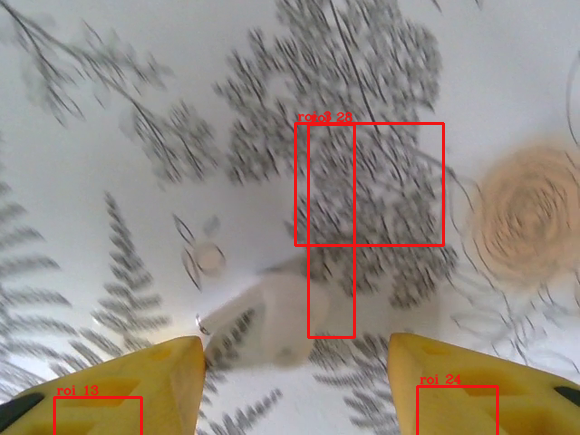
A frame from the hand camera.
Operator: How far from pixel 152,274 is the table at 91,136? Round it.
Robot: approx 4cm
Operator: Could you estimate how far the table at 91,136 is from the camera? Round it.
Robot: Around 8cm.
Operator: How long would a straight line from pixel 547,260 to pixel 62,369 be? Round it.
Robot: It's about 14cm.
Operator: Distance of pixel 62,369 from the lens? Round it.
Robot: Roughly 9cm from the viewpoint.
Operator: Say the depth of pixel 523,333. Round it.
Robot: 11cm, roughly.
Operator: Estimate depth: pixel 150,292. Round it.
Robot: Pixel 150,292 sits about 9cm away.
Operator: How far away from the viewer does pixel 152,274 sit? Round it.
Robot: That's 9cm.
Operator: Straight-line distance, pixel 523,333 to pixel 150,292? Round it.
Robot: The distance is about 11cm.
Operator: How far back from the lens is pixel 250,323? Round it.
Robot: Somewhere near 9cm.
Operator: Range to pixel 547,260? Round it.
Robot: Depth: 10cm.
